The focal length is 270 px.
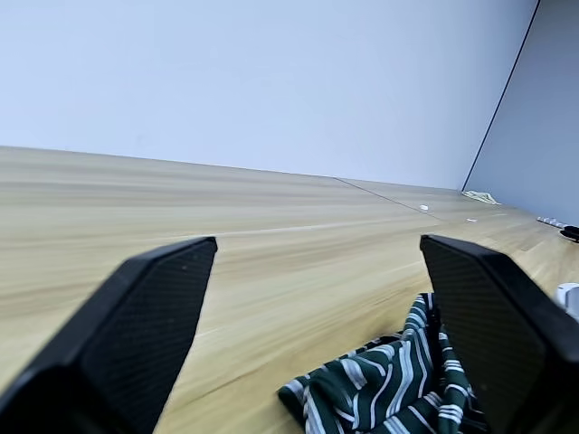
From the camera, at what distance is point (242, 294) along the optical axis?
0.26 m

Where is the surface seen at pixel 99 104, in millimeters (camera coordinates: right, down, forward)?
(-408, -264, 566)

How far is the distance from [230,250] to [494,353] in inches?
12.00

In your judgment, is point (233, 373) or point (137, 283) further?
point (233, 373)

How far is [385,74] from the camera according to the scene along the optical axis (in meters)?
0.90

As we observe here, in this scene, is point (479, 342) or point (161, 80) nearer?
point (479, 342)

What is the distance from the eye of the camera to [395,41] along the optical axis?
869mm

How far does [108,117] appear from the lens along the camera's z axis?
58.5cm

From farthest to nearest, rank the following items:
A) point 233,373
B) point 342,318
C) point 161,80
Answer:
1. point 161,80
2. point 342,318
3. point 233,373

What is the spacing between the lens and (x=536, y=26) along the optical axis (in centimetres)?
128.6

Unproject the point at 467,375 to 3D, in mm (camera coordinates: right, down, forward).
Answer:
(45, 38, 72)

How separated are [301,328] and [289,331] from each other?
0.038ft

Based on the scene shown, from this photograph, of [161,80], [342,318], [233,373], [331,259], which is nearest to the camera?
[233,373]

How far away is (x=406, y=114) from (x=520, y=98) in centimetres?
82.6

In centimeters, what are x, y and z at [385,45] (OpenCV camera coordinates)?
(28.0, -58.3, 85.8)

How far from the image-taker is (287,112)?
784 mm

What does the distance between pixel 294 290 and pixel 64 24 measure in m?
0.62

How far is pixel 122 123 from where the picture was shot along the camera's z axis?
0.60m

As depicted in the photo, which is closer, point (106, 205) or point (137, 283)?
point (137, 283)

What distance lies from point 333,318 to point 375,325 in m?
0.04

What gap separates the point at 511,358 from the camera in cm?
5.5

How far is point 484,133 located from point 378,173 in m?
0.77

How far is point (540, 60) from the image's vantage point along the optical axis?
4.226ft
